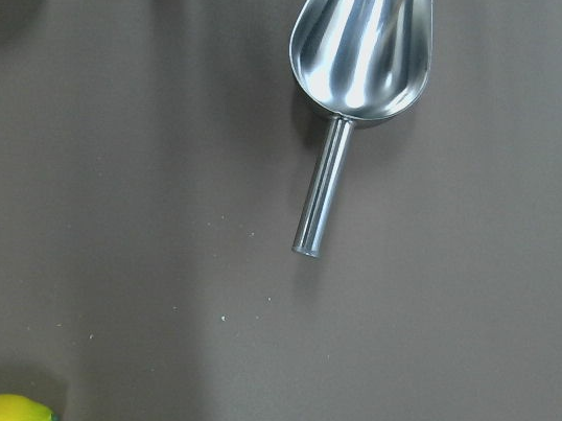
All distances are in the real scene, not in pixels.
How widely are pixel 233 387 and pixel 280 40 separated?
262 mm

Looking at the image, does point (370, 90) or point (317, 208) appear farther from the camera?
point (370, 90)

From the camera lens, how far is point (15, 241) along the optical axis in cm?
35.4

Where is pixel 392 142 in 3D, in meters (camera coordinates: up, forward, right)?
(0.052, 0.367, 0.085)

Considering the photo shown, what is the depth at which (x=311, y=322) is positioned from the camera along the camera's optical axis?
362 millimetres

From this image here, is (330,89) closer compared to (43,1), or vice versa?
(330,89)

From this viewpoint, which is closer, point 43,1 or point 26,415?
point 26,415

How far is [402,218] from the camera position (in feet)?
1.201

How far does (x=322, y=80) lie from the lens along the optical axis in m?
0.332

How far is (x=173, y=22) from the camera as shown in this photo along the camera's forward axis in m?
0.363

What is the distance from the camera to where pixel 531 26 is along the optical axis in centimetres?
37.4

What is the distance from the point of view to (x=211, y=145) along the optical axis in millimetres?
362

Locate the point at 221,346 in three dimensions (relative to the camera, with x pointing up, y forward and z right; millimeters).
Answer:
(-101, 358, -44)

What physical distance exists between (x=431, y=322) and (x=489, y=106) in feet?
0.562

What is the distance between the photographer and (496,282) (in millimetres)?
368

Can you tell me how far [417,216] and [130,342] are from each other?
9.21 inches

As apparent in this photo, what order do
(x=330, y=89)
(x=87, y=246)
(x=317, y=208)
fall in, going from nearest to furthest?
(x=317, y=208)
(x=330, y=89)
(x=87, y=246)

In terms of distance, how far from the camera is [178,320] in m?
0.357

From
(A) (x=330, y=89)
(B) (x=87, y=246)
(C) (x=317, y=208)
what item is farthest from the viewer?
(B) (x=87, y=246)

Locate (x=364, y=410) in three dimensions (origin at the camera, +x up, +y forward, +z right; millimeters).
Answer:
(-150, 361, 62)

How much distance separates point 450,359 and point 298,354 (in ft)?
0.380

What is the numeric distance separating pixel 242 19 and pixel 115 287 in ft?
0.729

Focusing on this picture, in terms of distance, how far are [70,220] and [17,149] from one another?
6.5 centimetres
